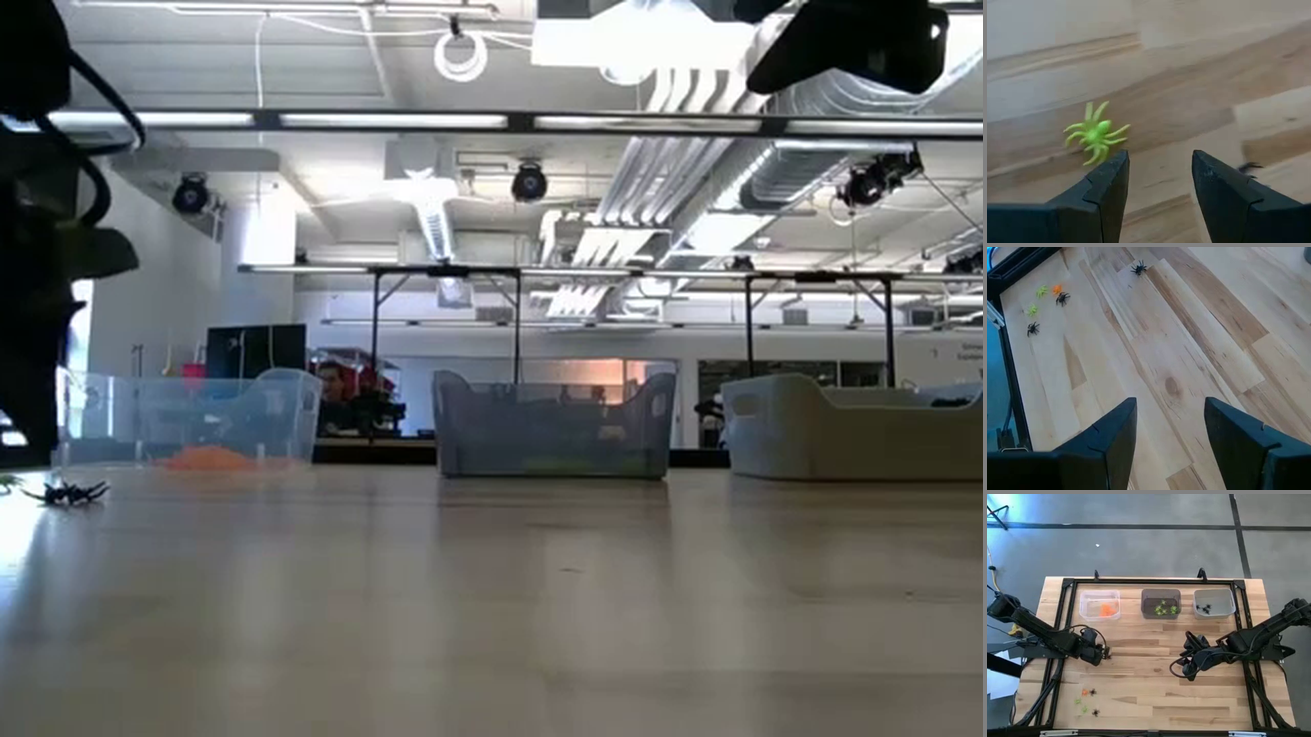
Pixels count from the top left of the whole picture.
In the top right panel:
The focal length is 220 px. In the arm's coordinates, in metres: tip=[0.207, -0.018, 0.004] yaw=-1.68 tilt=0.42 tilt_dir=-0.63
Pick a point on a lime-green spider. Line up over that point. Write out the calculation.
Lime-green spider: pixel (1097, 133)
Where the gripper would land: (1151, 155)
Offset right in the picture ~ -0.032 m
Offset up in the picture ~ 0.014 m
Picture right, in the arm's axes = (cos(yaw), sin(yaw)) = (cos(-1.68), sin(-1.68)) = (-0.109, -0.994)
Picture up, in the arm's axes = (-sin(yaw), cos(yaw)) = (0.994, -0.109)
Move = offset right * picture right + offset up * picture up = -0.032 * (-0.109, -0.994) + 0.014 * (0.994, -0.109) = (0.017, 0.030) m
Target = tip + move = (0.207, -0.018) + (0.017, 0.030) = (0.224, 0.012) m
Distance to move = sqrt(0.017**2 + 0.030**2) = 0.034 m
Lined up before moving (within 0.02 m)? 0.034 >= 0.02, so no
